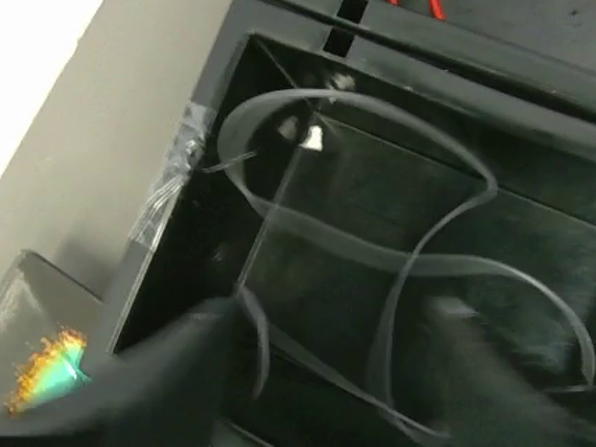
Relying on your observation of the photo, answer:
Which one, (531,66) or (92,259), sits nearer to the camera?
(531,66)

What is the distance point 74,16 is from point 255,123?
145mm

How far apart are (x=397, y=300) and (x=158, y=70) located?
0.149 m

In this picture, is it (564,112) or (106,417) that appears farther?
(564,112)

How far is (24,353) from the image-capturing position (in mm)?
236

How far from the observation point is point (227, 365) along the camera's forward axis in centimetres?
13.8

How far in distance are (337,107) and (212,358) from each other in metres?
0.126

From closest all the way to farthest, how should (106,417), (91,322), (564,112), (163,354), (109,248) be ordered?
(106,417) → (163,354) → (564,112) → (91,322) → (109,248)

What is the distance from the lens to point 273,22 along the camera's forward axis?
0.154m

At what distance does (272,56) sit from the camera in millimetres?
170

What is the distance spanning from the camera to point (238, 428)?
0.151 meters

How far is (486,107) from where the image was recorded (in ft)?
0.450

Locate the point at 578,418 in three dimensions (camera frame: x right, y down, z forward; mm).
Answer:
(36, 25, 67)

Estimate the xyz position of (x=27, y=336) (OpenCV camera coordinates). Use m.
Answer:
(-0.115, 0.048, 0.235)

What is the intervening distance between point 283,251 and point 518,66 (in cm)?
12.2

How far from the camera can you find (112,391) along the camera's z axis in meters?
0.084

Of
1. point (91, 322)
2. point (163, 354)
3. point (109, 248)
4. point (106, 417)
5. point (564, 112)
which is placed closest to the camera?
point (106, 417)

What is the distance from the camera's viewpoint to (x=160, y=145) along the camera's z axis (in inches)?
9.80

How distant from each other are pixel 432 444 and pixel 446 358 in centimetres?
10.0

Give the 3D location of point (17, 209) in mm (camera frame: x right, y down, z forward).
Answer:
(-134, -7, 266)

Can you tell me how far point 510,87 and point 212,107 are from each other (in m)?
0.081

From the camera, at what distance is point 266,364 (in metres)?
0.222

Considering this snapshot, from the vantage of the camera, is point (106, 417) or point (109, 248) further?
point (109, 248)
